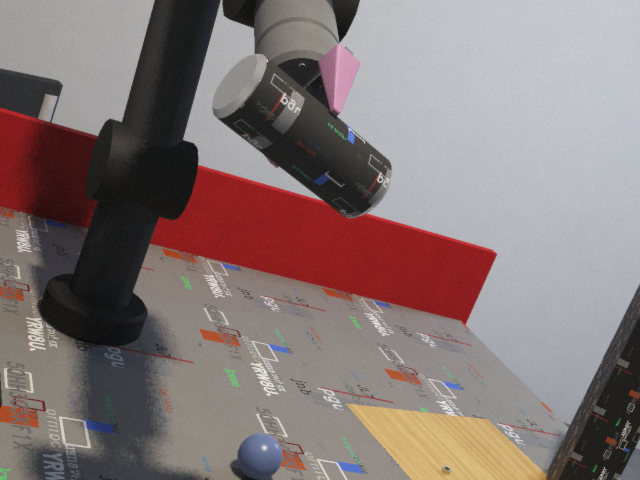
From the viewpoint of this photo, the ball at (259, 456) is 0.917 m away.
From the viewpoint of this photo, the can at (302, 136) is 0.668 m away.
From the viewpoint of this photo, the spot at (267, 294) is 1.452 m away.
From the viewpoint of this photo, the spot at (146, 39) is 1.062 m away.
